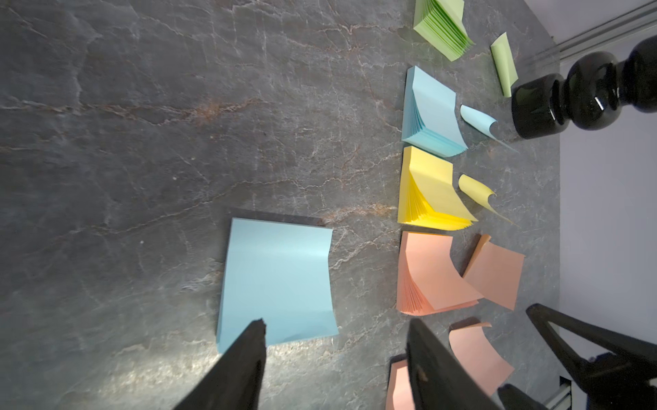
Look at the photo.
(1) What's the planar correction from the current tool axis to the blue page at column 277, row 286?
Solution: To center the blue page at column 277, row 286 on the tool axis, the gripper moves 3.9 centimetres to the left and 3.9 centimetres down.
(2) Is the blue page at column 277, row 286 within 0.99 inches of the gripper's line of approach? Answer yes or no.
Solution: no
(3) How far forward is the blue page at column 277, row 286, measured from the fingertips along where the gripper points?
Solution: The along-axis distance from the fingertips to the blue page at column 277, row 286 works out to 6.1 centimetres.
